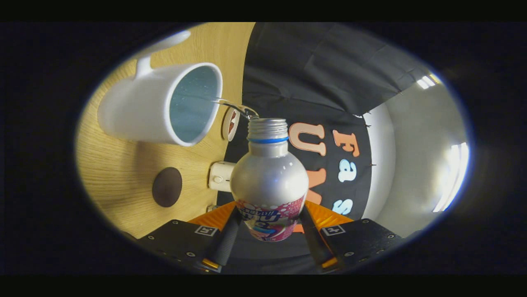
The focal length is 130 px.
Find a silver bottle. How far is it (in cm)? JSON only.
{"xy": [269, 182], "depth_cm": 8.8}
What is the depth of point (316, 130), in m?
0.89
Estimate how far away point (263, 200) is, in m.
0.09
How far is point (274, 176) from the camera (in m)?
0.09
